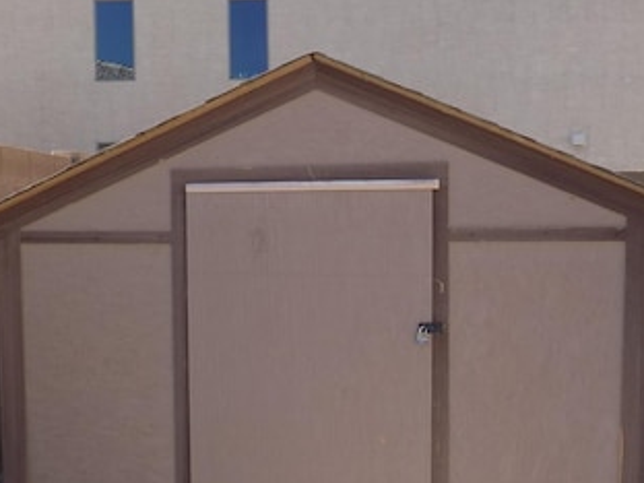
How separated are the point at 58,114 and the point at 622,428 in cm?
1068

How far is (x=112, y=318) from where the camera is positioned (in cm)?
447

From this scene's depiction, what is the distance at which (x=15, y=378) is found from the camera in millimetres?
4548

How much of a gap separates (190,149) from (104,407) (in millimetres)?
1447

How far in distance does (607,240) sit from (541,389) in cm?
78

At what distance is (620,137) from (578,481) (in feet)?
32.2

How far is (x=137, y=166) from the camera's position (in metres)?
4.39

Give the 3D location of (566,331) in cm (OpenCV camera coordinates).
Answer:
(118, 44, 424)

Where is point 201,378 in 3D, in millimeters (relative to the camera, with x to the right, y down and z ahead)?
(-627, 712, 4384)

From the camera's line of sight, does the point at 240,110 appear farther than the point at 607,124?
No

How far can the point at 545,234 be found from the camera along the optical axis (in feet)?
13.9

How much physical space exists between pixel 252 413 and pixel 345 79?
1.74 m

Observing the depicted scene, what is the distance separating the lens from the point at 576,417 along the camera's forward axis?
4.24 meters

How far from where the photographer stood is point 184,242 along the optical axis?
14.4ft

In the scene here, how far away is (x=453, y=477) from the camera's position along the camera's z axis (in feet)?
14.1

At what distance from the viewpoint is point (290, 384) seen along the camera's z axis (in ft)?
14.2

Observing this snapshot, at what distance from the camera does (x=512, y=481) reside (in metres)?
4.27

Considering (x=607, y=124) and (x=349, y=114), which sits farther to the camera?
(x=607, y=124)

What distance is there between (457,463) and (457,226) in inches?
46.6

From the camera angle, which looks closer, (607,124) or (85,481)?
(85,481)

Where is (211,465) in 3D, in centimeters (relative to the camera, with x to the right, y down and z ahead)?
(-58, 117, 440)
